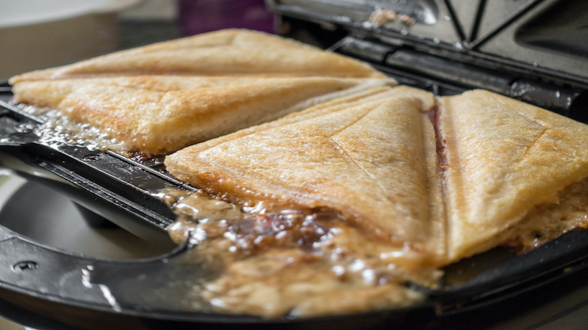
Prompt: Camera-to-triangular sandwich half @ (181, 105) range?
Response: roughly 20.4 centimeters

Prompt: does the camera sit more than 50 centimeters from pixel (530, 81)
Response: no

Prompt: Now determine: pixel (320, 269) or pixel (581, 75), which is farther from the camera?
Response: pixel (581, 75)

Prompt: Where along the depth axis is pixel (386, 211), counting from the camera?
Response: roughly 14.6 centimeters

